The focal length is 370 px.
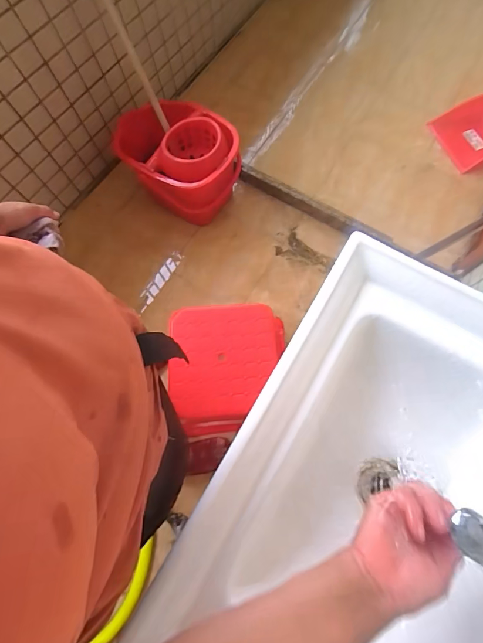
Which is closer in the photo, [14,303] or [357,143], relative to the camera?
[14,303]

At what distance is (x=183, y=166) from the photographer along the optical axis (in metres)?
1.06

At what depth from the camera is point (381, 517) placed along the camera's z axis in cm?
36.4

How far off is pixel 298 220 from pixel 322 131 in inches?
37.56

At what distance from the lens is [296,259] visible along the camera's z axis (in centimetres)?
130.0

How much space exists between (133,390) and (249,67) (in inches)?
64.99

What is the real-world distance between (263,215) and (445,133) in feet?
2.65

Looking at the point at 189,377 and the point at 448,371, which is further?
the point at 189,377

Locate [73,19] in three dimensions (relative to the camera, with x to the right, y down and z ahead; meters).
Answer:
(-0.482, -0.870, 0.932)

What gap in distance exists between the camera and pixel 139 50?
1.17 meters

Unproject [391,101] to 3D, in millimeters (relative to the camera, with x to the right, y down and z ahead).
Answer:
(718, -1061, 1578)

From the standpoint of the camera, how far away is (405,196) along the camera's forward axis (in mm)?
1301

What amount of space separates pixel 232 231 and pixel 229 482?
1041mm

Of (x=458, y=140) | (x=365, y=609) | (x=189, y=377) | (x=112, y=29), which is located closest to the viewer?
(x=365, y=609)

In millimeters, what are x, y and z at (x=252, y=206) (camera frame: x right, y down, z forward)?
(44, -443, 1318)

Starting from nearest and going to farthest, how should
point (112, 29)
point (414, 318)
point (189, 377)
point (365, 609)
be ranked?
point (365, 609) < point (414, 318) < point (189, 377) < point (112, 29)

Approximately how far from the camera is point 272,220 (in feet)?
4.32

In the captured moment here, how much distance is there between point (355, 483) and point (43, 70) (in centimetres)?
126.1

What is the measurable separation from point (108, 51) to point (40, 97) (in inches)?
10.63

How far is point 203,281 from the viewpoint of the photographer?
1321 mm

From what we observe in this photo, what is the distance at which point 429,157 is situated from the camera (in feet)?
4.52

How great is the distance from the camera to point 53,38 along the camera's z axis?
93.1cm

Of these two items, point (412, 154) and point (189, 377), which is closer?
point (189, 377)
